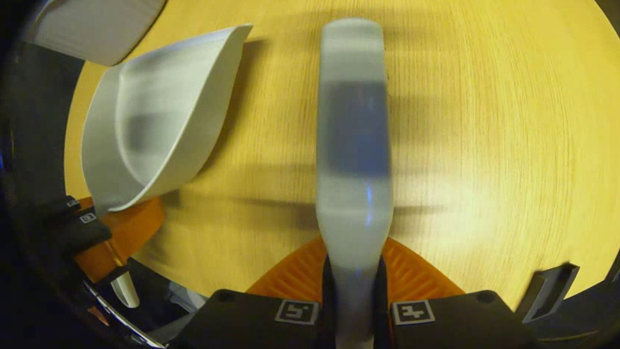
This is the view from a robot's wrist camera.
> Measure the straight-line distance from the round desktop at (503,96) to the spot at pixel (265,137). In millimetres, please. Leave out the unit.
193
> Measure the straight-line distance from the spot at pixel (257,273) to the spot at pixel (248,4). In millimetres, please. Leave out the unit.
305
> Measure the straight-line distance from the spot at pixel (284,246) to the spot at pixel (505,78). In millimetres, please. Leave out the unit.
236
